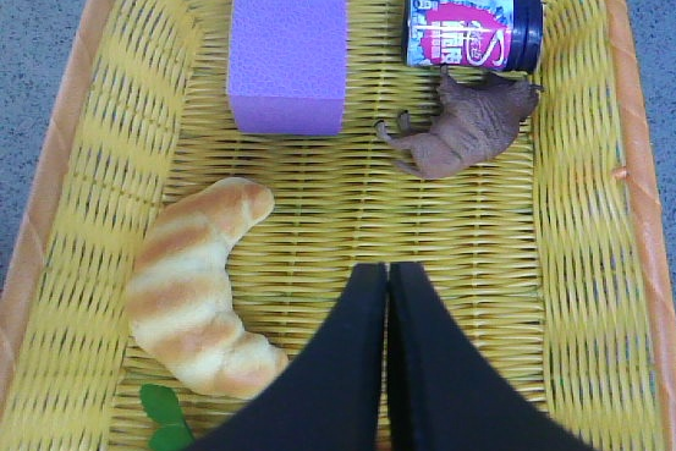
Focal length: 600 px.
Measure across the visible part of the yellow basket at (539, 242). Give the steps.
True size ≈ 29.2 cm
Edges: (33, 185), (656, 186)
Size in pixels = √((656 − 33)² + (186 − 185)²) = 623 px
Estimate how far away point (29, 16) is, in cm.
39.0
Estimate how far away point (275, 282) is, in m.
0.330
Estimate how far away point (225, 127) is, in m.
0.358
